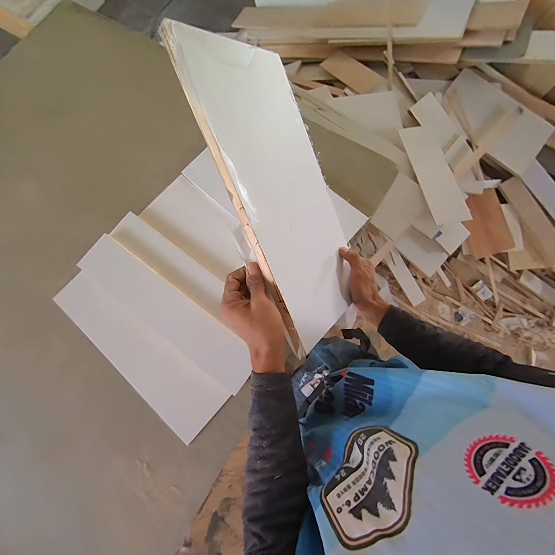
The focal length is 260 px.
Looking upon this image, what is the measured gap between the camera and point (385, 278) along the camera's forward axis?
1380 millimetres

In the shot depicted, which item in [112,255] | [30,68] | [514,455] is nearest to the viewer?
[514,455]

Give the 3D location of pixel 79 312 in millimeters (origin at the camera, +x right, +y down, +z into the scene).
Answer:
(-467, 83, 619)

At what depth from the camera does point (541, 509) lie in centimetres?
16.3

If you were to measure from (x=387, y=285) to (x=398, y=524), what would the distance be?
1225 millimetres

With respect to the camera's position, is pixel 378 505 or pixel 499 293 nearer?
pixel 378 505

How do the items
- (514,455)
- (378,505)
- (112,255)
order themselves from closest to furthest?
(514,455) < (378,505) < (112,255)

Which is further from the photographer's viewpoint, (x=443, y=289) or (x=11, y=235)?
(x=443, y=289)

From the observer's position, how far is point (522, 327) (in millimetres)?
1289

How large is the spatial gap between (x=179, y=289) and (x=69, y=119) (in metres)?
0.695

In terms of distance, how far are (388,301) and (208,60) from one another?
124.6 cm

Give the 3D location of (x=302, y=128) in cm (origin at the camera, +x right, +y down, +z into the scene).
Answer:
(4.4, -26.1, 46.1)

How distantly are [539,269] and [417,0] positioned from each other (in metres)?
1.366

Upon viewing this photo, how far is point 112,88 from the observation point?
0.811m

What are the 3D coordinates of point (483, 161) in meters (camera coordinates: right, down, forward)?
(0.994, -0.557, 1.265)

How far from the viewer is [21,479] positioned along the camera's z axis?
584 mm

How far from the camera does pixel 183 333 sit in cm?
58.5

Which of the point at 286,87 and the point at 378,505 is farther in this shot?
the point at 286,87

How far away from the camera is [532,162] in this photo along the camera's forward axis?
1.244 meters

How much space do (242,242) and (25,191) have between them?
808mm

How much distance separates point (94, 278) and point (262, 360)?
0.500 m

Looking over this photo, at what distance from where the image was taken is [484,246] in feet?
4.034

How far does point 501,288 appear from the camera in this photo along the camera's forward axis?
1.305 meters
